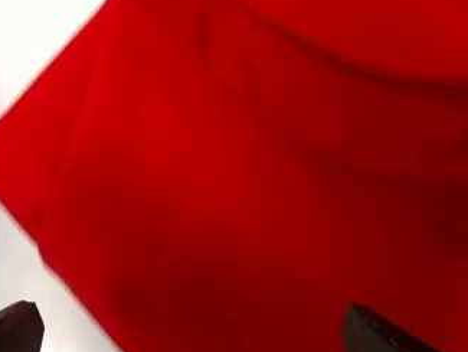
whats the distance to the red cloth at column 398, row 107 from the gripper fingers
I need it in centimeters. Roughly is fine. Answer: It's 8cm.
